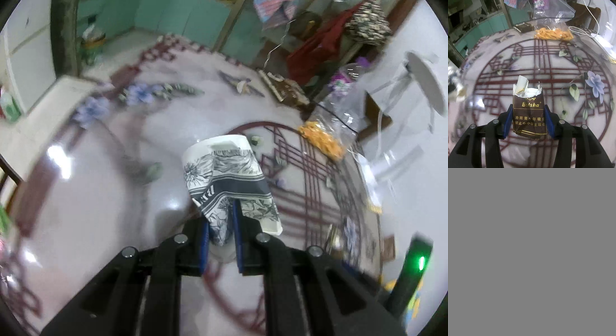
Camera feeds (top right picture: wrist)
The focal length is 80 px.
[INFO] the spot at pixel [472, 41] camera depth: 152 centimeters.
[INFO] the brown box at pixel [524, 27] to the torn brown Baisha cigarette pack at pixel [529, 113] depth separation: 22 centimeters.
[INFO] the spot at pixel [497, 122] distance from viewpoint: 7 centimeters.
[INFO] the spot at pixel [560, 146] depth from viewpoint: 4 centimeters.
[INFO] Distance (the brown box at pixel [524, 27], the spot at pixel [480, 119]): 42 centimeters.
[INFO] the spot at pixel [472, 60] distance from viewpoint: 31 centimeters.
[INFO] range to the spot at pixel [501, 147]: 12 centimeters.
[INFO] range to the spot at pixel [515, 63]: 24 centimeters.
